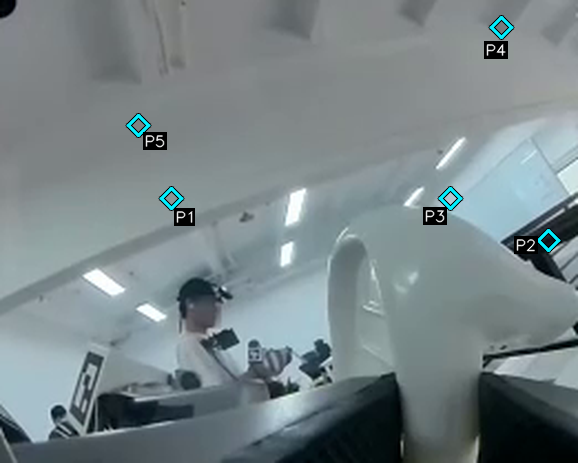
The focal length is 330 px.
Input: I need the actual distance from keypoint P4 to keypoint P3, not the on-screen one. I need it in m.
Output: 3.34 metres
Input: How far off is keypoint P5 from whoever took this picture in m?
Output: 2.78 metres
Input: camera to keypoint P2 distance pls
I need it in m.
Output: 0.80 metres
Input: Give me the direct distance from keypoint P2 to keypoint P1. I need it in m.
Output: 2.49 metres
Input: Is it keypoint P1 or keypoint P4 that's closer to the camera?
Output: keypoint P1
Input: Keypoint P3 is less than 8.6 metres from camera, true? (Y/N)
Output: Y
